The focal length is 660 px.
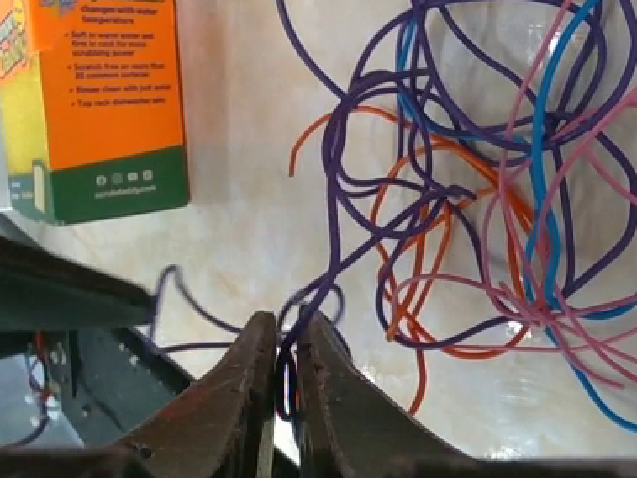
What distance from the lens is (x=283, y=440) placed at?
29.2 cm

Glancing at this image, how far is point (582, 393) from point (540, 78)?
82 mm

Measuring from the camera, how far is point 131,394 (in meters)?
0.422

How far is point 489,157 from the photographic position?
183 millimetres

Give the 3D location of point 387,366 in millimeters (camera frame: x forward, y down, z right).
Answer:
(231, 44, 24)

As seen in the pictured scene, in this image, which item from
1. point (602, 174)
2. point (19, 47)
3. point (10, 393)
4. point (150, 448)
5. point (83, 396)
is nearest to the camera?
point (150, 448)

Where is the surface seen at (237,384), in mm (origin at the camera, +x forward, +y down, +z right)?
(99, 22, -12)

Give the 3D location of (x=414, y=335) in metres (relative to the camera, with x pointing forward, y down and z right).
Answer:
(0.195, 0.028, 0.028)

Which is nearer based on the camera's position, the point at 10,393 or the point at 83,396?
the point at 83,396

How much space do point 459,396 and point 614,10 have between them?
0.388ft

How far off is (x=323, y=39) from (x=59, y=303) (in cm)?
12.5

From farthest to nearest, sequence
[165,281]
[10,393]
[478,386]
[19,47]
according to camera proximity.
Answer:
1. [10,393]
2. [165,281]
3. [19,47]
4. [478,386]

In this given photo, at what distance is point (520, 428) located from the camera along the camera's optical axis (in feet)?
0.626

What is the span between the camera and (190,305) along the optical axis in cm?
34.3

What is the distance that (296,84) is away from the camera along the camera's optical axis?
0.800 feet

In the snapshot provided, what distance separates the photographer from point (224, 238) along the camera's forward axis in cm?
30.3

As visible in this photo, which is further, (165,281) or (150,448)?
(165,281)

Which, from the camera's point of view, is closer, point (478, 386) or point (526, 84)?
point (526, 84)

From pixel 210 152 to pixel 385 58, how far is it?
118 mm

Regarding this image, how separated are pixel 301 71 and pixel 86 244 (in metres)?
0.274

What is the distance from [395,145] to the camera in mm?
210

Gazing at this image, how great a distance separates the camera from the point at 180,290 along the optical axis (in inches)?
13.69

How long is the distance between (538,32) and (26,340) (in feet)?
1.686
